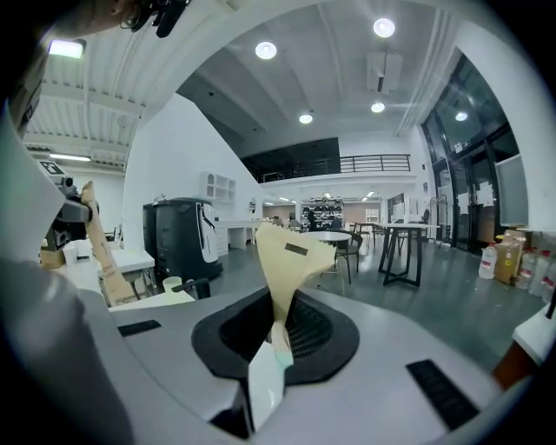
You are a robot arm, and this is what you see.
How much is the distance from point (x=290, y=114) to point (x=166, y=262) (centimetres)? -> About 782.0 cm, straight-line.
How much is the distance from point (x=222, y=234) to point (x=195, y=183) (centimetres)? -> About 132.5 cm, straight-line.
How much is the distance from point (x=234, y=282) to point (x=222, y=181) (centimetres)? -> About 256.1 cm, straight-line.
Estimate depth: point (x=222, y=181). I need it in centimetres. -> It's roughly 313.1 cm from the lens.
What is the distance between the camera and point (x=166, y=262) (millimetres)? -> It's roughly 1170 mm from the lens.
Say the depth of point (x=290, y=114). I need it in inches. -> Maybe 226.4 in.
